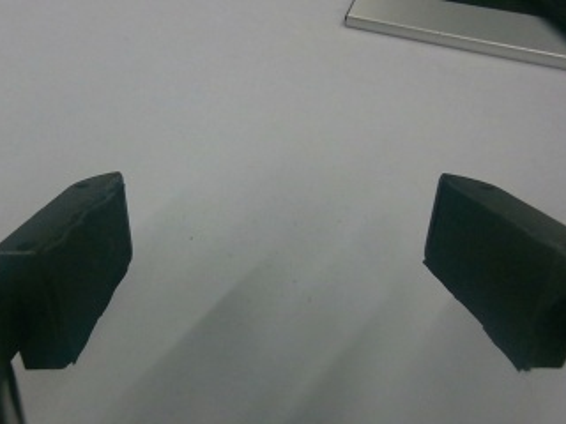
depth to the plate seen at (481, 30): 21.3cm
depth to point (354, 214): 14.7cm
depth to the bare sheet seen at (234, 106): 17.8cm
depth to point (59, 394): 10.8cm
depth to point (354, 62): 19.7cm
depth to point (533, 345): 7.4cm
